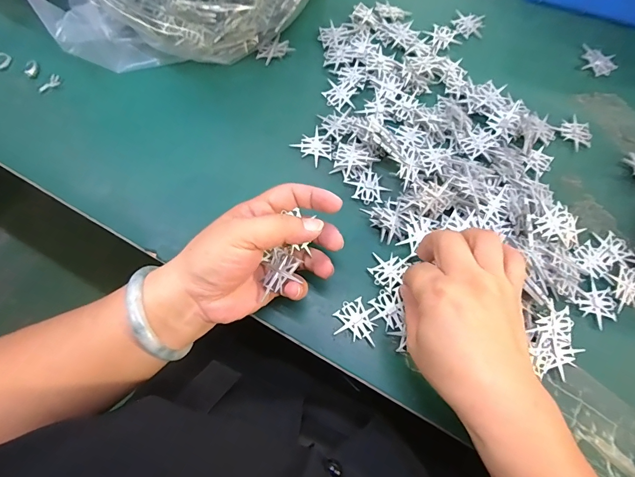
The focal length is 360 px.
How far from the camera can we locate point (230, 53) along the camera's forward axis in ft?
1.246

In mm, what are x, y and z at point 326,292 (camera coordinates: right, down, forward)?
(7, 45, 305)

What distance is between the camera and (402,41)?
0.383 m

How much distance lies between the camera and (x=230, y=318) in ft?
0.816

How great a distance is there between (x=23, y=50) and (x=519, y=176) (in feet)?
1.666

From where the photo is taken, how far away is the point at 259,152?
13.71 inches

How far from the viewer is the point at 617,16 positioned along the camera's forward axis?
39.3cm

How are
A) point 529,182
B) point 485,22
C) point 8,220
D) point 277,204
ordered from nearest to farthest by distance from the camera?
1. point 277,204
2. point 529,182
3. point 485,22
4. point 8,220

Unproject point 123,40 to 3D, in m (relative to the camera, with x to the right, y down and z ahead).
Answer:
(-0.195, -0.198, 0.371)

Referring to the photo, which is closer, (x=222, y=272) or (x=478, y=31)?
(x=222, y=272)

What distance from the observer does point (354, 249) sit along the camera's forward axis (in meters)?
0.314

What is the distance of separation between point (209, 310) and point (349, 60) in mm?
283

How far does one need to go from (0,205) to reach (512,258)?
131.2 centimetres

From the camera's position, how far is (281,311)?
297mm

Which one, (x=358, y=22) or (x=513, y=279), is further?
(x=358, y=22)

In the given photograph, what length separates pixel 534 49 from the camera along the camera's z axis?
1.279ft

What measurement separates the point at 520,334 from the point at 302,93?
0.939ft

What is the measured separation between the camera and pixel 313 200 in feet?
0.883

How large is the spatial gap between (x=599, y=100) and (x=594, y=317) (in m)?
0.225

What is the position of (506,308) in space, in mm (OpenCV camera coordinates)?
(117, 44, 225)

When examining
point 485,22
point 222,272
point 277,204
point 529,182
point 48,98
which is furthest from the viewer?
point 485,22

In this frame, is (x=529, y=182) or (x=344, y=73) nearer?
(x=529, y=182)

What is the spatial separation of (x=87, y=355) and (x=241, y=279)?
0.366 ft
